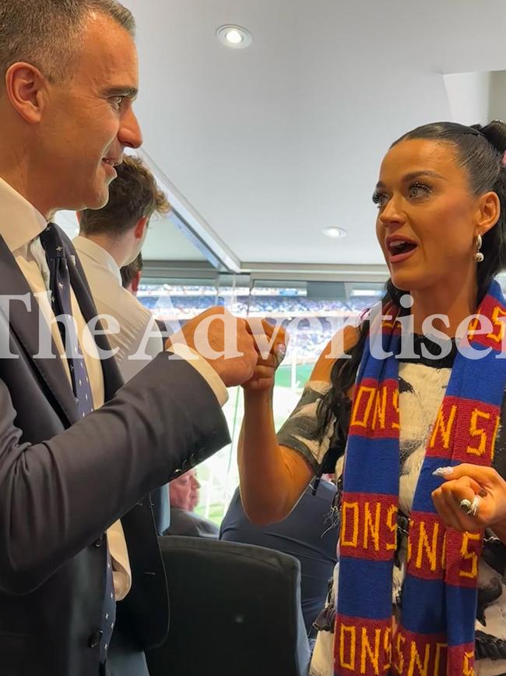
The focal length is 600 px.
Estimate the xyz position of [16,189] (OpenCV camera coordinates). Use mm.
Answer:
(-331, -208, 838)

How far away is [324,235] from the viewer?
13.6 feet

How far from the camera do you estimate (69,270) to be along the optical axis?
1.01m

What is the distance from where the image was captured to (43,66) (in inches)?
31.9

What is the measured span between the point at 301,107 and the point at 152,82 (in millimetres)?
607

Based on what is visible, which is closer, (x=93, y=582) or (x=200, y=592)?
(x=93, y=582)

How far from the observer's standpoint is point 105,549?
2.60 feet

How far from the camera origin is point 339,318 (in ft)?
17.2

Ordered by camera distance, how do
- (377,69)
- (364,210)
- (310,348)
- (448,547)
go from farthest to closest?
1. (310,348)
2. (364,210)
3. (377,69)
4. (448,547)

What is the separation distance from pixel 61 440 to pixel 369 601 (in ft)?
1.93

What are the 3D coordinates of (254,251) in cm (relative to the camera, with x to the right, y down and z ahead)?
(2, -69, 475)

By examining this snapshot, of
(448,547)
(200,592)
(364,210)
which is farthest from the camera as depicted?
(364,210)

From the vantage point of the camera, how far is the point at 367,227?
3.92 meters

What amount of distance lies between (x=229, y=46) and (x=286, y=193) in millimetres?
1380

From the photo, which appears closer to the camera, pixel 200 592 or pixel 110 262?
pixel 200 592

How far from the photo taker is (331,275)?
5074 mm

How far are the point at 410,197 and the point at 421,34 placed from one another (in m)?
1.15

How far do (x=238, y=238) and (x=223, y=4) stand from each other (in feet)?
8.34

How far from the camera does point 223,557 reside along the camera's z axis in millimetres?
1283

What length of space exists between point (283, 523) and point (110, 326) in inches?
38.9

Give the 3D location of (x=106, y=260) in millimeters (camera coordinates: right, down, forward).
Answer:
(-406, -213, 1652)

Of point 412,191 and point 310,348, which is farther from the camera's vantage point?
point 310,348

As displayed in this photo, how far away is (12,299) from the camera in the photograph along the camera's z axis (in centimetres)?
70
